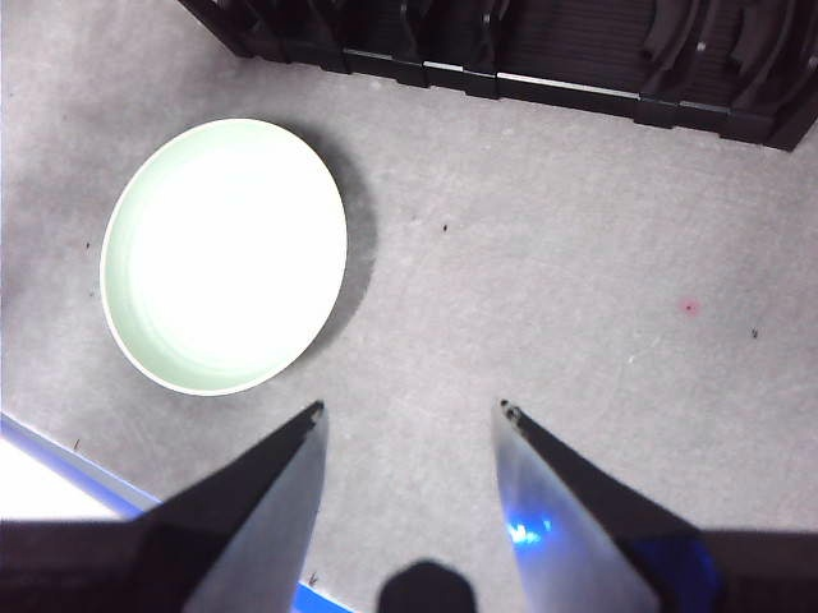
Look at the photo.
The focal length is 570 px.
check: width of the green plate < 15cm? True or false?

false

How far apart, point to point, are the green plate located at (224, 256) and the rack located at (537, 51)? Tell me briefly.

My estimate is 26.7cm.

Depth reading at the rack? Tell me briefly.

I'd say 38.3cm.

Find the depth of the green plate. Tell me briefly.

Roughly 43.9cm.

